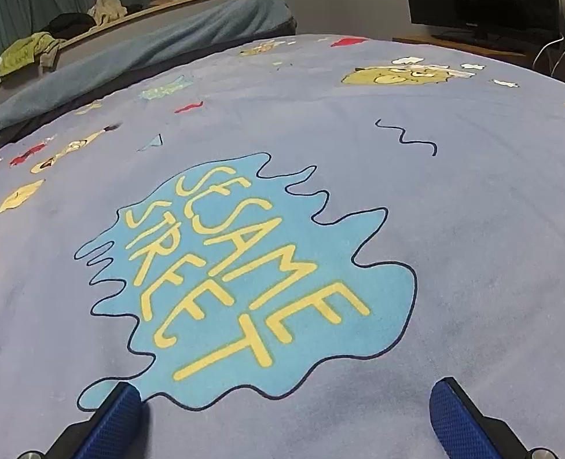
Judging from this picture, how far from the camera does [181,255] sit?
0.516ft

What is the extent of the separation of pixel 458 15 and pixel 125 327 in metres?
1.44

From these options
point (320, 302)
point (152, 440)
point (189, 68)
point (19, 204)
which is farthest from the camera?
point (189, 68)

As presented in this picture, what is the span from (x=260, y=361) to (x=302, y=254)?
0.163 ft

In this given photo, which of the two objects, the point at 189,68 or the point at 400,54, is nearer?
the point at 400,54

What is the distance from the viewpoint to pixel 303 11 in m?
2.11

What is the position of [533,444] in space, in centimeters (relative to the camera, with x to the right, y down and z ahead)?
(6.9, 5.4, 6.5)

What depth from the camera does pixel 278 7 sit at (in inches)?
39.21

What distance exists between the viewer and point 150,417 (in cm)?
9.5

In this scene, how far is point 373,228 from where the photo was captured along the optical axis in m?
0.15

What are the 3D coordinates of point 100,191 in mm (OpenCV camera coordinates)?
(-142, -34, 254)

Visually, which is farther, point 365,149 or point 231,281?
point 365,149

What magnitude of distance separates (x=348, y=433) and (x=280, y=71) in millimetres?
485

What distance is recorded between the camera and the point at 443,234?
0.450ft

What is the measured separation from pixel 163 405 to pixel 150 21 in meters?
2.38

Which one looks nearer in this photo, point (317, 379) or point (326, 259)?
point (317, 379)

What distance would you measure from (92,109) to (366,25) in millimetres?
1649

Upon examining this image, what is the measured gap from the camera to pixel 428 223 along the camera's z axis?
0.14m

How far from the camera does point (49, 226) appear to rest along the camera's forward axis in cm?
23.2

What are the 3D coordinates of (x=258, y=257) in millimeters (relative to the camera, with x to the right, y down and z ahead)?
(-10, 11, 146)

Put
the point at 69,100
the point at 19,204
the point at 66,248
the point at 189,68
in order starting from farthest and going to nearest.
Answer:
1. the point at 69,100
2. the point at 189,68
3. the point at 19,204
4. the point at 66,248

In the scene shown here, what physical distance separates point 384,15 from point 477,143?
6.037 feet

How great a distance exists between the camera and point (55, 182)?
0.33 m
